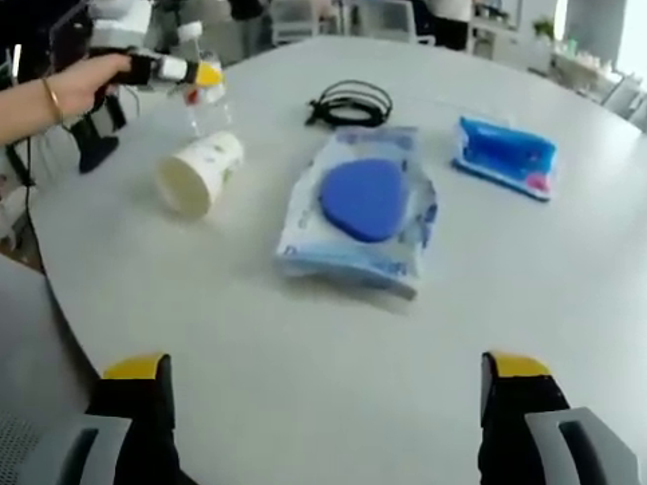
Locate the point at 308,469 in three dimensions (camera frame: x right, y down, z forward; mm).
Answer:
(-8, 129, 124)

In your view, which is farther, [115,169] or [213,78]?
[115,169]

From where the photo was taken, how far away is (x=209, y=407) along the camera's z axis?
0.489 feet

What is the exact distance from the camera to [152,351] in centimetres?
17.4

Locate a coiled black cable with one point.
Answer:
(350, 103)

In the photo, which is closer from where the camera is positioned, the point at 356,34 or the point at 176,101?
the point at 176,101

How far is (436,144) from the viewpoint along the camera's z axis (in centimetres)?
32.4

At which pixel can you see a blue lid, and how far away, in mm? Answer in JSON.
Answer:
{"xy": [365, 206], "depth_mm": 240}

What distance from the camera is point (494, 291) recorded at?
18.9 cm

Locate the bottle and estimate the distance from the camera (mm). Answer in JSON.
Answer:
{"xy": [202, 103], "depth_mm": 318}

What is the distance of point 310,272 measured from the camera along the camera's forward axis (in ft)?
0.629

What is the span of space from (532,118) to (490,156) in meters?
0.257

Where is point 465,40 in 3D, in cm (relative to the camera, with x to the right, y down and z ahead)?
(124.2, -175.1, 178.8)

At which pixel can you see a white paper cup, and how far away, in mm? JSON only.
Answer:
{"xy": [197, 173], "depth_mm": 224}

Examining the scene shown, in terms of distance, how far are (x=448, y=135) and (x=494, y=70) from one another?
1.828 ft

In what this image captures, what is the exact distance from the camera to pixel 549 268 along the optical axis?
0.194 metres

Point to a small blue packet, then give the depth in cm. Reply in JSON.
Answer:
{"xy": [504, 153], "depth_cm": 27.5}

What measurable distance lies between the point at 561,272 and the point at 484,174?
0.456 feet

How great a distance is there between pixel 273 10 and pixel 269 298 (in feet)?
10.791

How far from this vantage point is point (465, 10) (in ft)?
5.125

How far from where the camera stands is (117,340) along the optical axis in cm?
17.8

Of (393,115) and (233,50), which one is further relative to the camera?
(233,50)
